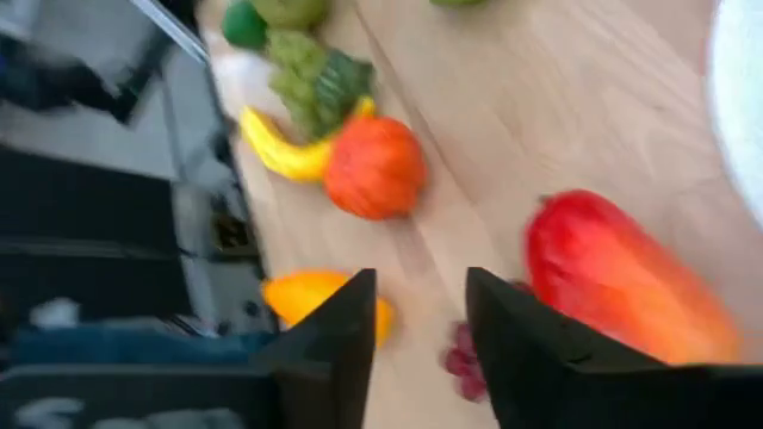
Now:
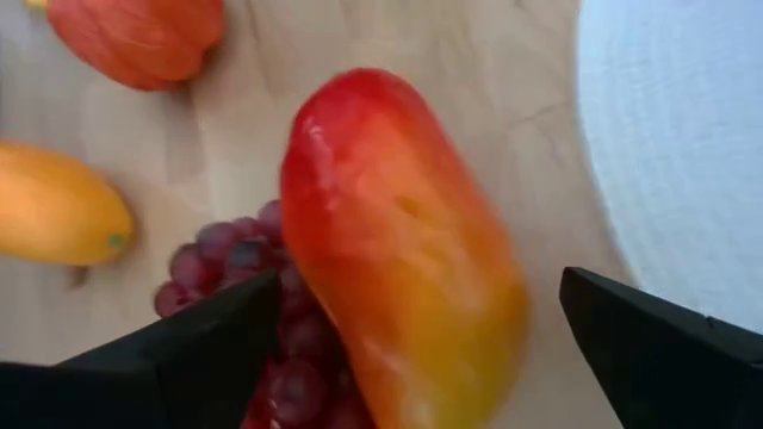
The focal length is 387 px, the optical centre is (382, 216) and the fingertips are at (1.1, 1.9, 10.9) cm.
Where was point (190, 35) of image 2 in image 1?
[414, 181]
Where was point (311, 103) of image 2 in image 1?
[537, 222]
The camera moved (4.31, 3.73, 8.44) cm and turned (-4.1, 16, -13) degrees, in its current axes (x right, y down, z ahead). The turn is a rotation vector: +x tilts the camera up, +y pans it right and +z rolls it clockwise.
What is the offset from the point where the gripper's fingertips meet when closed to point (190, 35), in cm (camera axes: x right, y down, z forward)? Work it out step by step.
Same point in image 1: (414, 181)
Lens distortion: small
Without the rotation = (414, 181) rotated by (4.1, -16, 13) degrees = (316, 148)
Disparity in x = 316 − 190 = 126 px
Pixels from centre = 316 − 382 = -66 px
Depth = (focal length × move right − pixels from centre × move ahead) / disparity = (387 × 4.31 − (-66) × 8.44) / 126 = (1667.97 − (-557.04)) / 126 = 2225.01 / 126 = 17.7 cm
Right of the camera ≈ -8.9 cm
Down from the camera ≈ -8.4 cm
From the fingertips = (right, down, depth) − fingertips = (-8.9, -8.4, 17.7) − (1.1, 1.9, 10.9) = (-10.0, -10.3, 6.8) cm
Between the fingers? no
